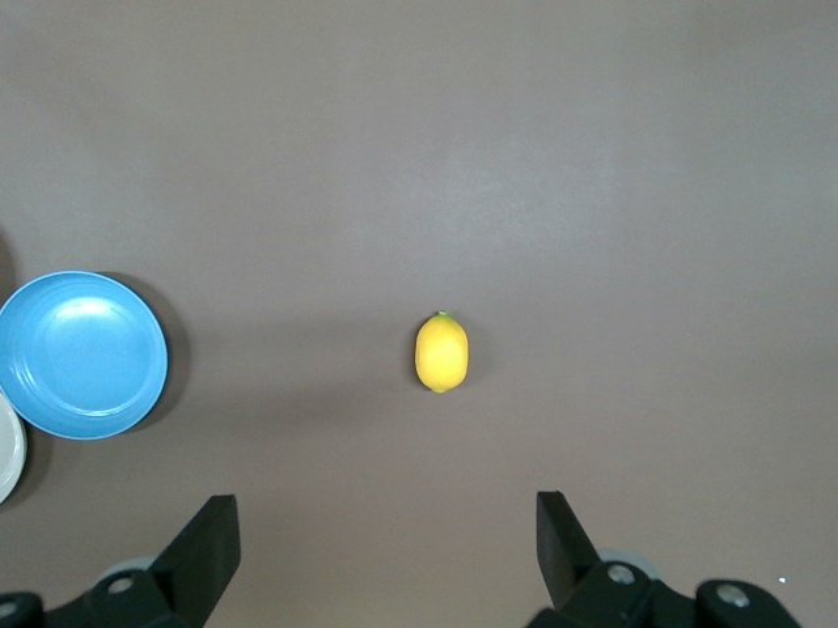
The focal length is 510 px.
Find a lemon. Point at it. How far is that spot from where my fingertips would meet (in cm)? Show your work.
Where the fingertips would meet: at (388, 500), depth: about 16.4 cm
Lemon: at (440, 339), depth: about 55.3 cm
Forward = object depth - fingertip depth = 55.3 - 16.4 = 38.9 cm
Right of the fingertips: about 3.1 cm
Down from the fingertips: about -3.4 cm
Total distance = sqrt(forward^2 + right^2 + down^2) = sqrt(38.9^2 + 3.1^2 + (-3.4)^2) = 39.2 cm
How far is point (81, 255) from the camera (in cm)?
58.9
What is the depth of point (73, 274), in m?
0.58
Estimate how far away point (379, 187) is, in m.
0.59
